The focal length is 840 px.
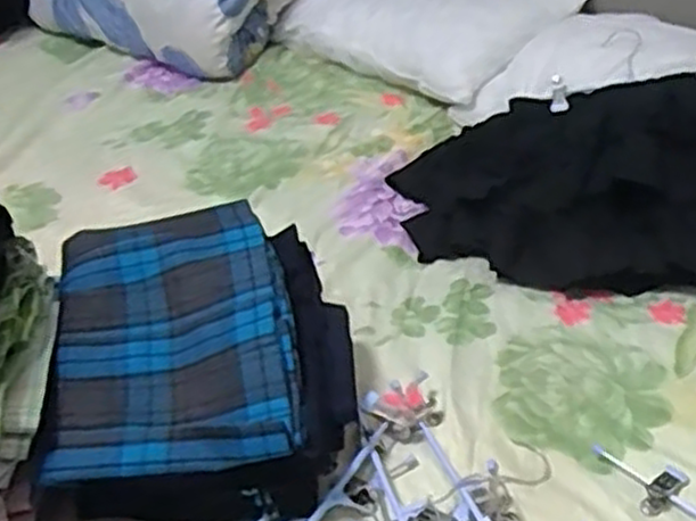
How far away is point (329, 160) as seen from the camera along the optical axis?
1123mm

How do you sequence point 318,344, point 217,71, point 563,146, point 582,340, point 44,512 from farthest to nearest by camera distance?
1. point 217,71
2. point 563,146
3. point 582,340
4. point 318,344
5. point 44,512

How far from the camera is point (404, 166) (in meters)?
1.071

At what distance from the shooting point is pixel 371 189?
105.1 cm

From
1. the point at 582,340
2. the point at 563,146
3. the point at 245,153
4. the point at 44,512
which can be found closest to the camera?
the point at 44,512

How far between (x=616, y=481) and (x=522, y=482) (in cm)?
8.0

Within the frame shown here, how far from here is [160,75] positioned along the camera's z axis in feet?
4.404

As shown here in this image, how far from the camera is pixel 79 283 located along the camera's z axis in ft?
2.425

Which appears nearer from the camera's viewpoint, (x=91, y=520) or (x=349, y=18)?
(x=91, y=520)

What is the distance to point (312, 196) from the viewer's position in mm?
1052

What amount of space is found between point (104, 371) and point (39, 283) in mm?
94

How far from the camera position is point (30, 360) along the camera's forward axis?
655 millimetres

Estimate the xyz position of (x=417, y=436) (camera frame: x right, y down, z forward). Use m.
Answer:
(0.062, 0.156, 0.743)

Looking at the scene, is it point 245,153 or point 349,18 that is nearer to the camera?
point 245,153

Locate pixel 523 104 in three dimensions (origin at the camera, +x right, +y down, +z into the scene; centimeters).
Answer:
(22.5, -20.1, 106.1)

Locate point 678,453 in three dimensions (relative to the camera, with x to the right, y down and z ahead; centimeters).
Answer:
(28.2, 16.5, 70.2)

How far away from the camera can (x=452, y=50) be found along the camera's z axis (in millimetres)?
1155

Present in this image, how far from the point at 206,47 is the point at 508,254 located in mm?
604

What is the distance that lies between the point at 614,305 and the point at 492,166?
0.235 metres

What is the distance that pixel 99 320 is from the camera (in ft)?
2.353

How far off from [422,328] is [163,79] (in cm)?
70.2

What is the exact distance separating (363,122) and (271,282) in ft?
1.678
